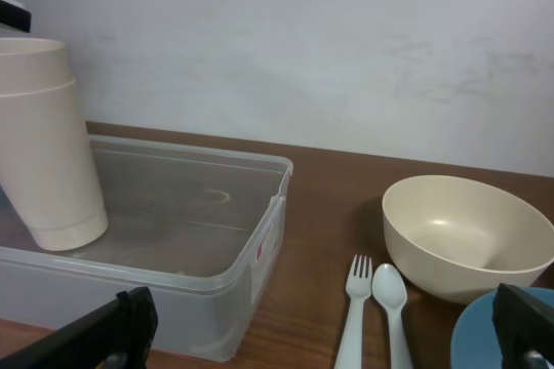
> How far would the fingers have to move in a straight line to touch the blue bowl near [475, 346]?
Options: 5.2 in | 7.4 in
7.4 in
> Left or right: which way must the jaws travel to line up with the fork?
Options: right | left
right
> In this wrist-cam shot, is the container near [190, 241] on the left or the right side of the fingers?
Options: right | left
left
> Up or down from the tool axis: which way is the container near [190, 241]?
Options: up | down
down
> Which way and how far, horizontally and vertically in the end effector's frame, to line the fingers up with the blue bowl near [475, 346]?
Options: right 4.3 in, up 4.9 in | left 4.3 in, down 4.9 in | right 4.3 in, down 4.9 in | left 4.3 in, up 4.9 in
right 4.3 in, down 4.9 in
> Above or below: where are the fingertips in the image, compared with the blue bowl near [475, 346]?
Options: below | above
above
